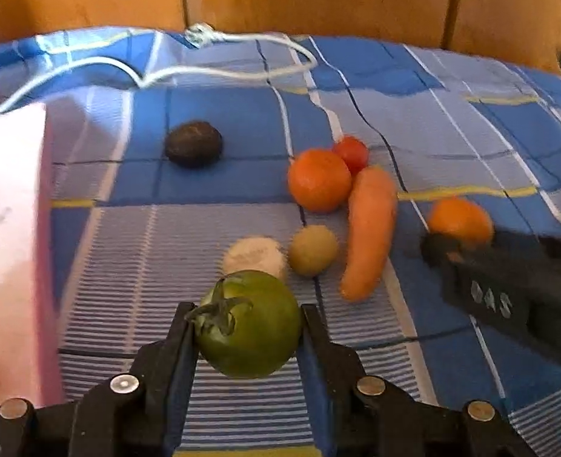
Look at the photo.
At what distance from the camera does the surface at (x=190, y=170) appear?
10.2 inches

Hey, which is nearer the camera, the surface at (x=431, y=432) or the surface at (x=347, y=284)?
The surface at (x=431, y=432)

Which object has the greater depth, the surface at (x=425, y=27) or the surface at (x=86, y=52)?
The surface at (x=425, y=27)

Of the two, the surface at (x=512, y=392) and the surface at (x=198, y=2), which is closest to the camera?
The surface at (x=512, y=392)

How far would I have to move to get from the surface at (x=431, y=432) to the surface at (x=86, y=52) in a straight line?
20.6 inches

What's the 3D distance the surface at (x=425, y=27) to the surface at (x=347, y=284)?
19.3 inches

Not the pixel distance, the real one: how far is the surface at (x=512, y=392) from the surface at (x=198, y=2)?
20.4 inches

